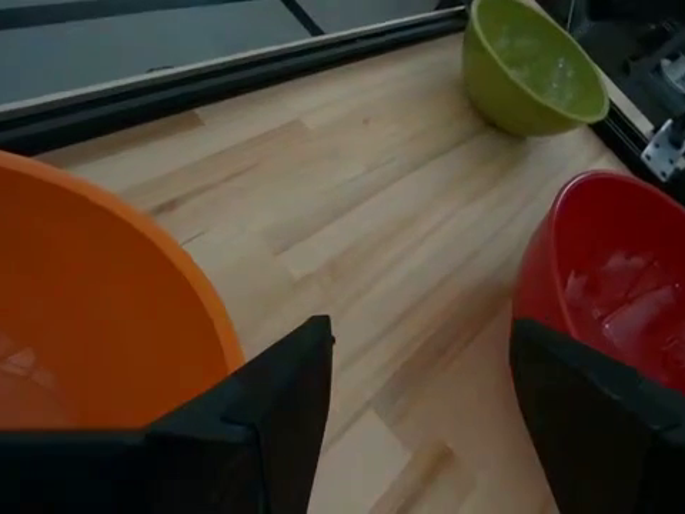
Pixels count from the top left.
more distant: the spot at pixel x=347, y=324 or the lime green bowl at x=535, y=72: the lime green bowl at x=535, y=72
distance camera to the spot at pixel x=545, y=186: 0.511m
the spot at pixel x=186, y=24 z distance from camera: 1.654m
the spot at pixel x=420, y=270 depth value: 0.377m
